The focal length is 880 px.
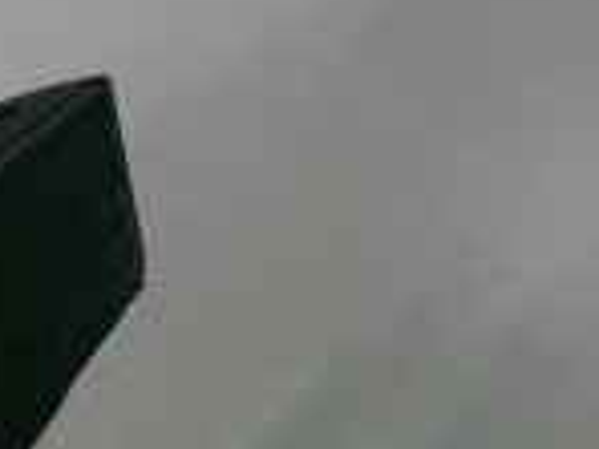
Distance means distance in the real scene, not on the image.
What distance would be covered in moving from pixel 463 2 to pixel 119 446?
9.9 cm

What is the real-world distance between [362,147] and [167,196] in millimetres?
35

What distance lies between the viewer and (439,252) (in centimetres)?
14.9

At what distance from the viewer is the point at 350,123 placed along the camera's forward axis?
0.163m

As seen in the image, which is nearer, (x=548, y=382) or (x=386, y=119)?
(x=548, y=382)

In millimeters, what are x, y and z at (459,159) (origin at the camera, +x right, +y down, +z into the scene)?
(29, -11, 155)

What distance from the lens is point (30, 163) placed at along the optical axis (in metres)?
0.082

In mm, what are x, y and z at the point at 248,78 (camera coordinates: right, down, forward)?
(-9, -28, 172)

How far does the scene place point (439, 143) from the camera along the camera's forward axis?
0.158 meters

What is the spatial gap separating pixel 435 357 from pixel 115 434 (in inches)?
1.97

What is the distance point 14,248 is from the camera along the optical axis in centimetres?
8.0

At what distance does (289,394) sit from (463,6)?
8.1 cm

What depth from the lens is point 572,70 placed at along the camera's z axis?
15.8 cm

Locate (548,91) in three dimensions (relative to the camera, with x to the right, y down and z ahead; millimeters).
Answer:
(46, -25, 157)

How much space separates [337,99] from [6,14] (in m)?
0.071

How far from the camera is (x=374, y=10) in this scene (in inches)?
6.80

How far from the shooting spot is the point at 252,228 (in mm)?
158

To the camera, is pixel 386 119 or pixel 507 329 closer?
pixel 507 329

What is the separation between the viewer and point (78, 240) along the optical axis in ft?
0.286
